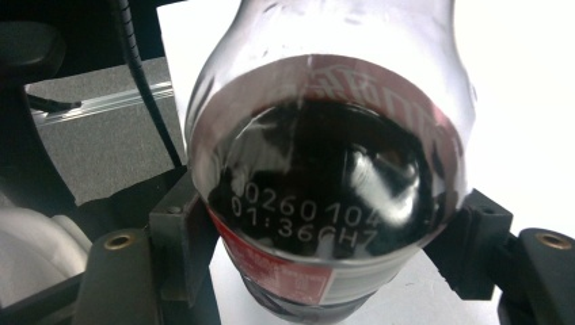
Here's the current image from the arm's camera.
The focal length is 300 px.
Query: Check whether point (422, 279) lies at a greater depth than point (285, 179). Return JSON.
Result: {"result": true}
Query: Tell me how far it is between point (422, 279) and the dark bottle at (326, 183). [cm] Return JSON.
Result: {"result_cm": 14.8}
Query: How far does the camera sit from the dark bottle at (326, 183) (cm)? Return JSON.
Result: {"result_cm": 5.9}
